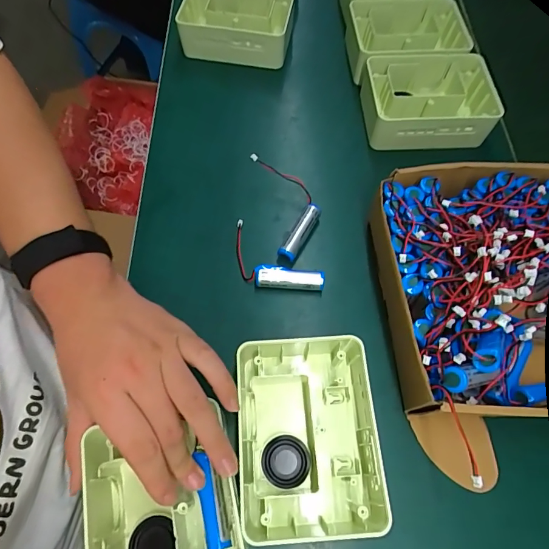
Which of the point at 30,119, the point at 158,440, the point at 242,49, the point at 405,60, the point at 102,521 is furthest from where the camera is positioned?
the point at 242,49

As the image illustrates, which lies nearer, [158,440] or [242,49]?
[158,440]

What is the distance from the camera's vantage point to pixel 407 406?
13.26 inches

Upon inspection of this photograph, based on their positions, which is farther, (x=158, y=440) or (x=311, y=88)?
(x=311, y=88)

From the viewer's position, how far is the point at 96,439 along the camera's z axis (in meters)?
0.298

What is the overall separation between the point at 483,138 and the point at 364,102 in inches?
5.90

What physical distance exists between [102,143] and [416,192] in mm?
899

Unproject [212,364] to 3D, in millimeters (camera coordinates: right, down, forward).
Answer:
(-44, 64, 283)

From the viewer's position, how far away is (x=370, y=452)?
0.303 meters

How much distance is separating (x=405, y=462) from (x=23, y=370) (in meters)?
0.320

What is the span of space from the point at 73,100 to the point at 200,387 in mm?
1018

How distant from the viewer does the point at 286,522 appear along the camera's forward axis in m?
0.313

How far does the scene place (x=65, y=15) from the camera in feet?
3.662

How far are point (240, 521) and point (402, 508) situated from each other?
135 millimetres

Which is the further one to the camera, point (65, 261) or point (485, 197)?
point (485, 197)

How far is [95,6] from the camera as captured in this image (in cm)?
102.3

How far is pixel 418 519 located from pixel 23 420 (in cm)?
31.7

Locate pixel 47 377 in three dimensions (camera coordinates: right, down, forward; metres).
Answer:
(-0.194, 0.088, 0.340)

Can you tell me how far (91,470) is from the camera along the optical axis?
29.0 cm

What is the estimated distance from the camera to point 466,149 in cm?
47.9

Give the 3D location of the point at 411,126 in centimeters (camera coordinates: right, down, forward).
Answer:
(15.2, -16.5, 43.9)

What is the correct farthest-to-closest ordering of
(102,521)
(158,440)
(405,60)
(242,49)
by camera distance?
(242,49), (405,60), (102,521), (158,440)

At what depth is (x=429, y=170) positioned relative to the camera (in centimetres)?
37.3
